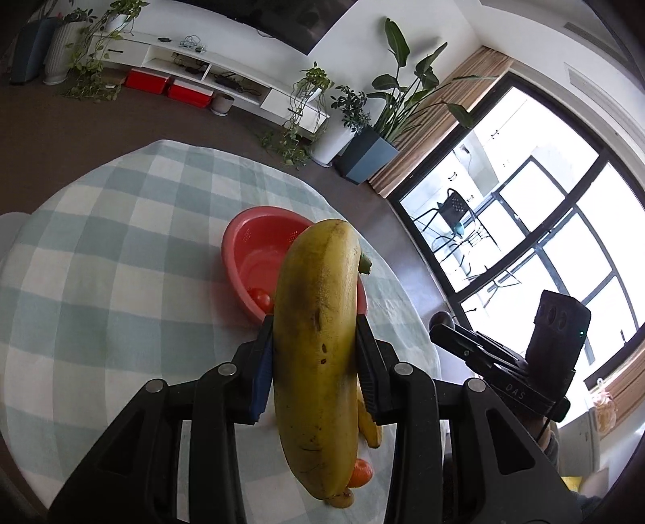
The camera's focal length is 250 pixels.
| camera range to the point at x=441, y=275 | 2.19 m |
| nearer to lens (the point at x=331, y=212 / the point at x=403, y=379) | the point at x=403, y=379 |
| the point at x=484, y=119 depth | 1.99 m |
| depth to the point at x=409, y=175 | 2.56 m |
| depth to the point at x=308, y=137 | 2.02 m |
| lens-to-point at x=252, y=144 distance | 1.64 m |
